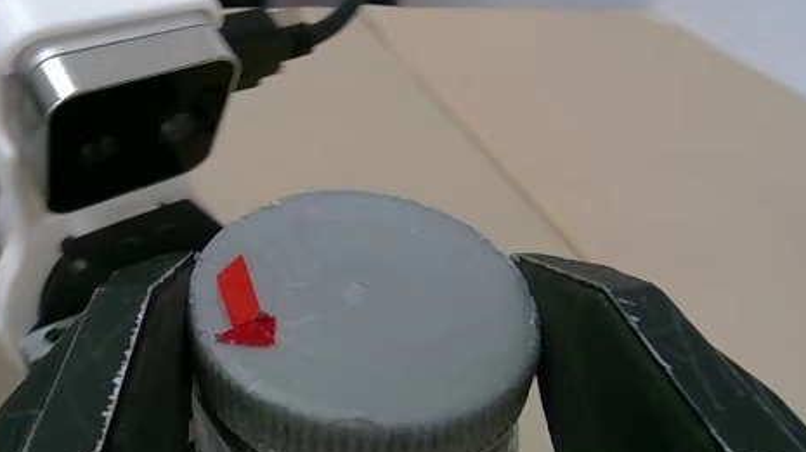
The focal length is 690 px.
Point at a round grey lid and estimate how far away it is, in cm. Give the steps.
Location: (396, 373)
Opposite edges: (193, 335), (538, 335)
Size in pixels = 538 - 193 = 345 px
Real size ≈ 4.3 cm
Depth = focal length * real size / size in pixels = 690 * 4.3 / 345 = 8.6 cm
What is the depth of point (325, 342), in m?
0.082
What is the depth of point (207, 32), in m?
0.140
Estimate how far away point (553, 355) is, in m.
0.089
